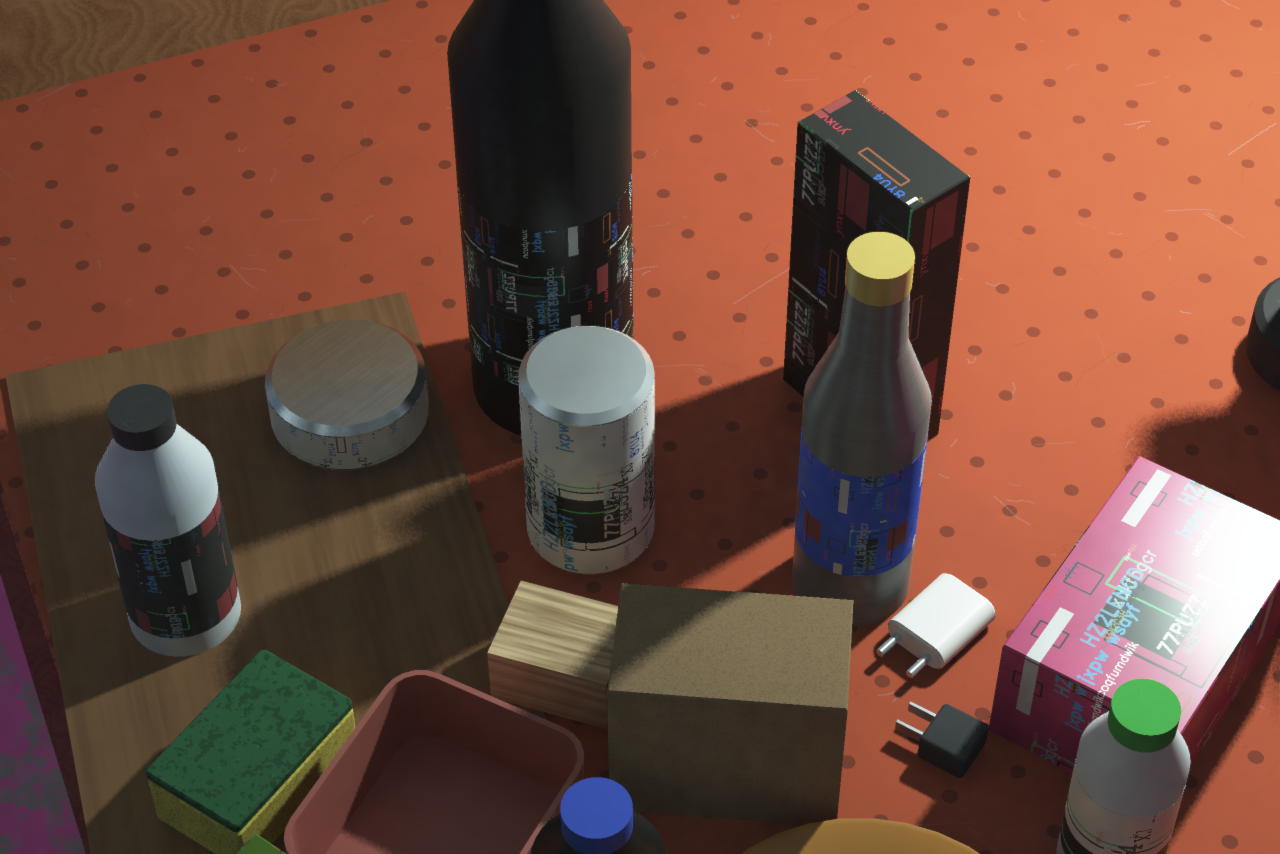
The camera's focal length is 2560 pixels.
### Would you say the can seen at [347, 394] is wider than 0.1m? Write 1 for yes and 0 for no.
0

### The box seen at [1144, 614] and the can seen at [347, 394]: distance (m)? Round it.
0.4m

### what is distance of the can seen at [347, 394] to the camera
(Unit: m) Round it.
1.3m

